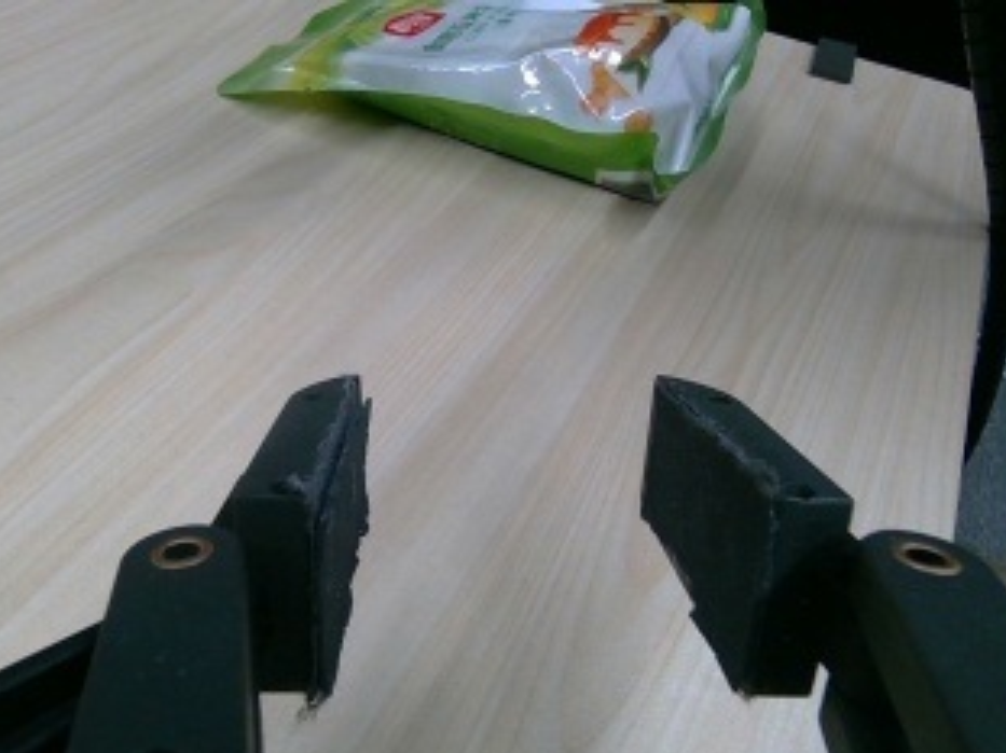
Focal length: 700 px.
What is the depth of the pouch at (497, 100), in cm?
29.2
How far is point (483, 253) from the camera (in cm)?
24.9
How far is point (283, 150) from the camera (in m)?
0.283
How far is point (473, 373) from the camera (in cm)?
21.4
